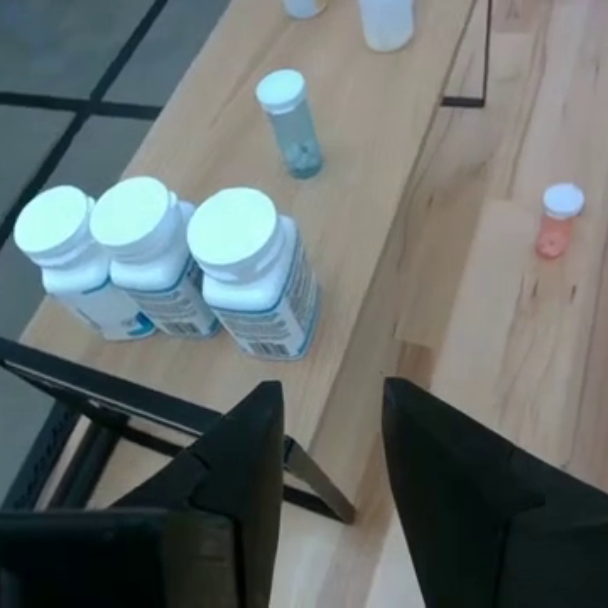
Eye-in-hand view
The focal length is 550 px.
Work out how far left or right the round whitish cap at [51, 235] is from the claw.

11 centimetres left

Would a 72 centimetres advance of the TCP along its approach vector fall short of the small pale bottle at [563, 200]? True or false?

false

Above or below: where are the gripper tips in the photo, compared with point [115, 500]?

above

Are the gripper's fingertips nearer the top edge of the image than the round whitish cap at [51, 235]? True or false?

false

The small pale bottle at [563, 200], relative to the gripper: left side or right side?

right

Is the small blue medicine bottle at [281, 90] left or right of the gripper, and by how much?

1 centimetre left

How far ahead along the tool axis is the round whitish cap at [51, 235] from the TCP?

15 centimetres

